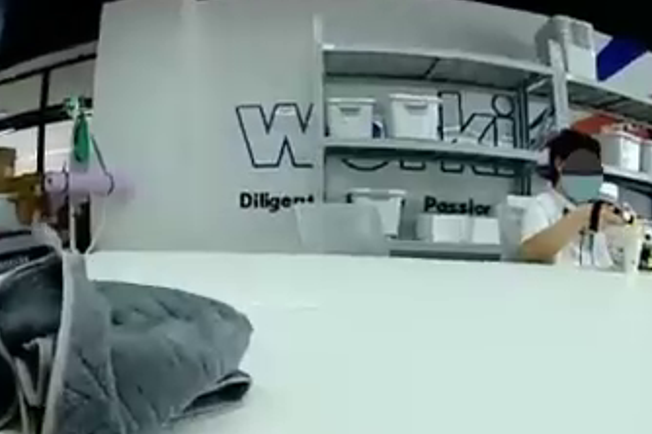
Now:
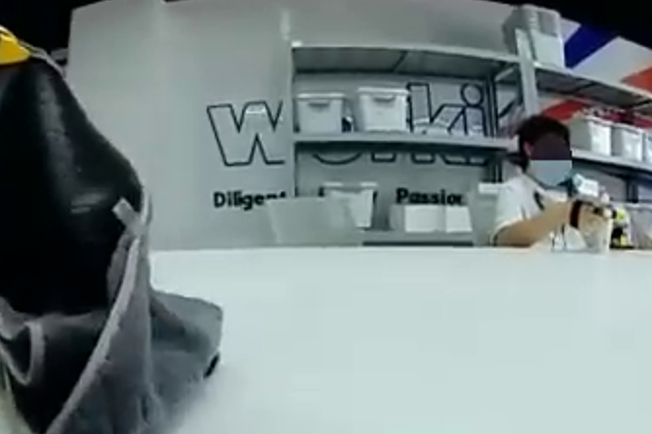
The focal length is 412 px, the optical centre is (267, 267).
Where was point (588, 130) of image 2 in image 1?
[618, 145]
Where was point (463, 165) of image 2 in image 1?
[492, 176]
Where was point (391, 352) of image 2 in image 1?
[425, 380]
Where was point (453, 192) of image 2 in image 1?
[482, 203]
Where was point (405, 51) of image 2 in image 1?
[437, 58]
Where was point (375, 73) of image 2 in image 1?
[407, 79]
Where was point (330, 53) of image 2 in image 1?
[362, 58]
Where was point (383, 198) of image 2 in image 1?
[411, 206]
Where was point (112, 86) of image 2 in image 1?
[141, 82]
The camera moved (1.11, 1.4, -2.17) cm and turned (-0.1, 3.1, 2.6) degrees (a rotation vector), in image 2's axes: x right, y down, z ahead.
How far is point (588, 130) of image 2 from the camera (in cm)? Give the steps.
Same point in image 1: (618, 145)
Lens distortion: too large to triangulate
Depth by eye ≈ 200.8 cm
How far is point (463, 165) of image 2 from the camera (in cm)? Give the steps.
Same point in image 1: (492, 176)
Lens distortion: too large to triangulate
Depth by eye ≈ 266.6 cm
